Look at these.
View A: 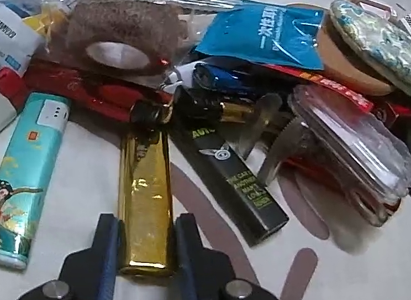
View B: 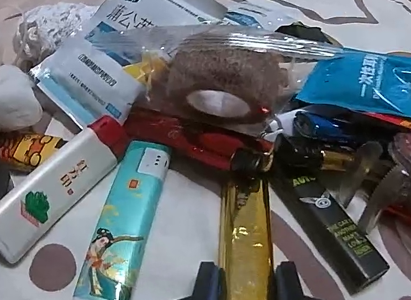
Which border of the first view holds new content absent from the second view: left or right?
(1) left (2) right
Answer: 2
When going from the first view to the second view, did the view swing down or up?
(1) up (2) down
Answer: 1
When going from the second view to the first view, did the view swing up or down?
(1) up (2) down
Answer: 2
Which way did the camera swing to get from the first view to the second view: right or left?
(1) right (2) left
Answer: 2
